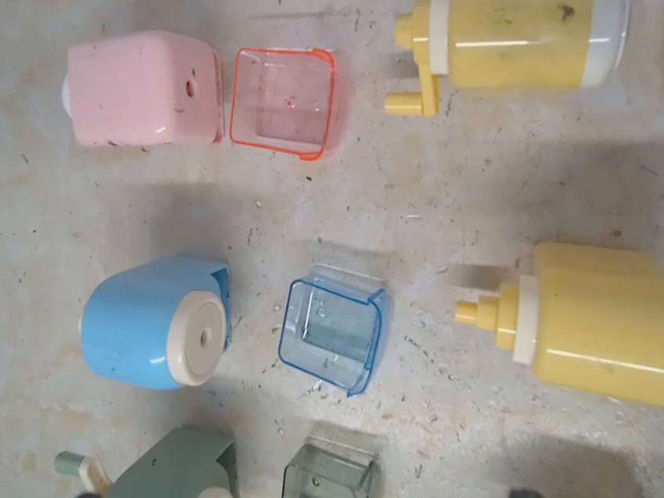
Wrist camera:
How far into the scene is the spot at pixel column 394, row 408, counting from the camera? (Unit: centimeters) ~33.2 centimeters
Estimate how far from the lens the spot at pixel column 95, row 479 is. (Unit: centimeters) ~32.5 centimeters
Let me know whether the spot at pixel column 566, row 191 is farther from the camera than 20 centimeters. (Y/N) Y
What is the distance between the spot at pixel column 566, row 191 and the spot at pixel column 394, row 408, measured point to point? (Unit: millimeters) ~155 millimeters
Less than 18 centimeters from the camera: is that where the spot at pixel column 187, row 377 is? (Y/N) N
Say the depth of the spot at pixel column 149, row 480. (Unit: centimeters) ~31.9 centimeters
